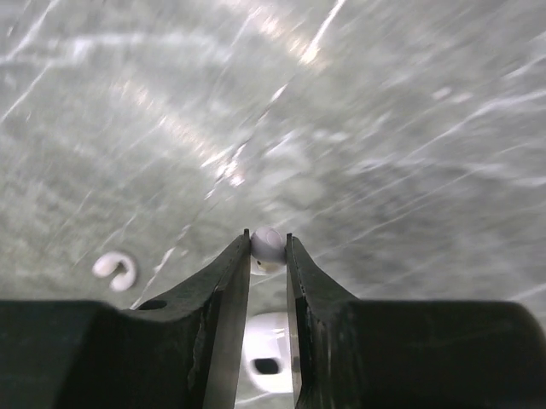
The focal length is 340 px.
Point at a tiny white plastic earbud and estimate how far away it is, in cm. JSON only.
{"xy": [114, 262], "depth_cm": 22.3}
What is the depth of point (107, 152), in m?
0.21
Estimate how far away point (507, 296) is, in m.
0.19
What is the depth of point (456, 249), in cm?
19.2
